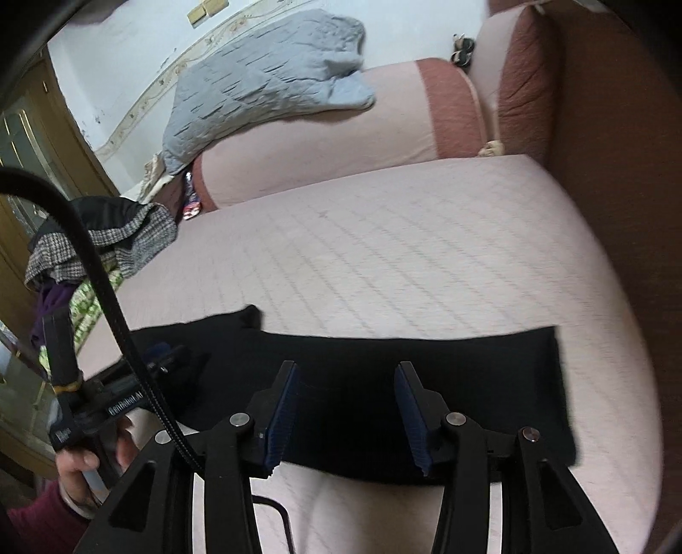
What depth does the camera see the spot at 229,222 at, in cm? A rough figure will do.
46 cm
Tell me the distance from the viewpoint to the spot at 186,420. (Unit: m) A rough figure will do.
0.20 m
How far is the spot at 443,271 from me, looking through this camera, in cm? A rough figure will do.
22 cm
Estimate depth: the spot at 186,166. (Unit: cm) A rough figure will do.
65 cm
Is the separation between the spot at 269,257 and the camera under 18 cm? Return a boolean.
false
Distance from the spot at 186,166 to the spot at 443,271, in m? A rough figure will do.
0.83 m
